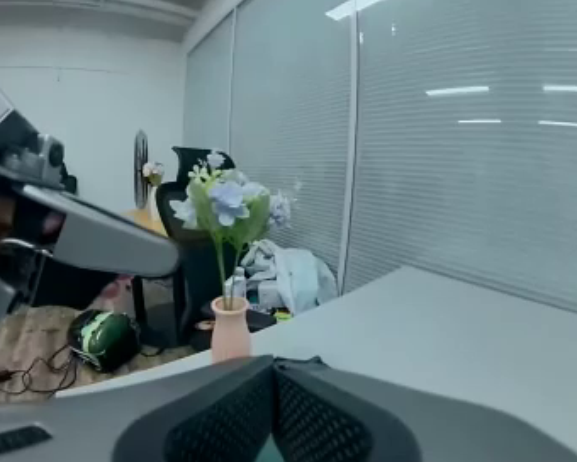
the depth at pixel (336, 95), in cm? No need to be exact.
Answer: 107 cm
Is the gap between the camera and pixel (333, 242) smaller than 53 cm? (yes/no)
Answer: no
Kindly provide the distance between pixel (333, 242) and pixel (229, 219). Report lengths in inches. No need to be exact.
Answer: 37 in
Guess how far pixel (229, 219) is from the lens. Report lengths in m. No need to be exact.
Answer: 0.28 m
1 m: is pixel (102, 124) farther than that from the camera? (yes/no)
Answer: yes
